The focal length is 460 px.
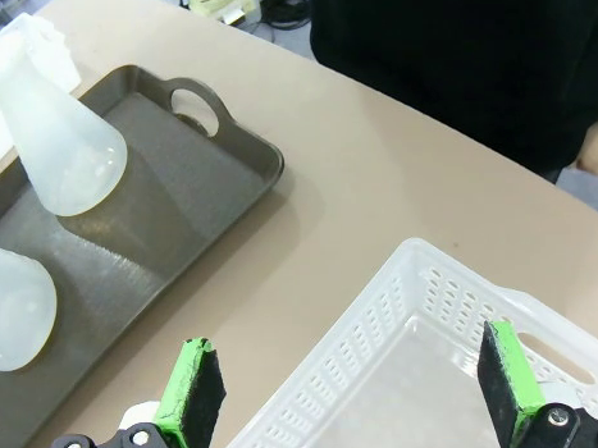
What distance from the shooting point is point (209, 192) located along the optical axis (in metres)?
0.42

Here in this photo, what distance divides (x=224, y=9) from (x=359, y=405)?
6.500 feet

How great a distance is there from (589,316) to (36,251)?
504mm

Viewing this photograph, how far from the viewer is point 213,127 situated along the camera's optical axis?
461 mm

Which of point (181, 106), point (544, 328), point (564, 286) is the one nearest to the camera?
point (544, 328)

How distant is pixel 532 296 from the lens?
0.31 m

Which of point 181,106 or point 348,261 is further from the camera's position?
point 181,106

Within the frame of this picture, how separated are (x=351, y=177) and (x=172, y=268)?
0.564ft

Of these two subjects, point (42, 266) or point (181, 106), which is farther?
point (181, 106)

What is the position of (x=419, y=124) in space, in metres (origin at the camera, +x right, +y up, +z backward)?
(0.111, 0.093, -0.416)

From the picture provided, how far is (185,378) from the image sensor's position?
4.33 inches

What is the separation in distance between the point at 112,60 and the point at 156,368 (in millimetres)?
453

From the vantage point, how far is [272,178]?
0.38 meters

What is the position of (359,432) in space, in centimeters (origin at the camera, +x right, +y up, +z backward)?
(3.7, -13.6, -28.0)

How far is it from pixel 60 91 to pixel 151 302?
202 millimetres

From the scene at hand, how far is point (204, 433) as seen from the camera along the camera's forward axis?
10.9 cm

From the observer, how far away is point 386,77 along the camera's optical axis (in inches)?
19.04

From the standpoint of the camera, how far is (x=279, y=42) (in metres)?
1.92

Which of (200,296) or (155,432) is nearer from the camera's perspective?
(155,432)

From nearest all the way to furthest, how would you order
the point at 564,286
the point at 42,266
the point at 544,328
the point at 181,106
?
1. the point at 544,328
2. the point at 564,286
3. the point at 42,266
4. the point at 181,106

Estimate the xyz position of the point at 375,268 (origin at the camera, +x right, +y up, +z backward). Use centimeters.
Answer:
(5.8, -3.4, -34.8)

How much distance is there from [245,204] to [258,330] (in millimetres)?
103

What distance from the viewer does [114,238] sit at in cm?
41.3
